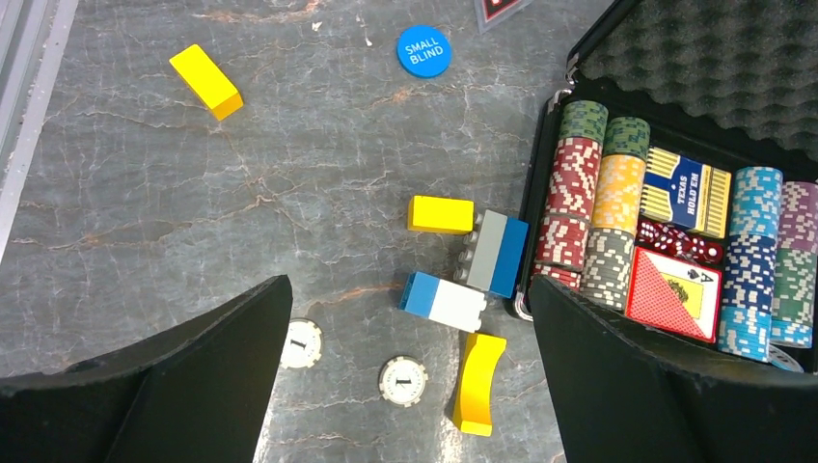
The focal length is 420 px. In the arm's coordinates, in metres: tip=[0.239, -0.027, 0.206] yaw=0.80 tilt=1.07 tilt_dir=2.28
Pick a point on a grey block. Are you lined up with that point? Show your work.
Grey block: pixel (478, 258)
Going straight down, the gripper lands at: (369, 299)
Error right in the picture ~ 0.084 m
Error up in the picture ~ 0.033 m
Picture right, in the arm's axes = (cos(yaw), sin(yaw)) = (cos(0.80), sin(0.80)) = (0.697, 0.717)
Picture up, in the arm's axes = (-sin(yaw), cos(yaw)) = (-0.717, 0.697)
Move = error right * picture right + error up * picture up = 0.084 * (0.697, 0.717) + 0.033 * (-0.717, 0.697) = (0.035, 0.083) m
Target = tip + move = (0.239, -0.027) + (0.035, 0.083) = (0.274, 0.056) m
Distance to move = sqrt(0.035**2 + 0.083**2) = 0.090 m
Lined up (within 0.02 m)? 0.090 >= 0.02, so no
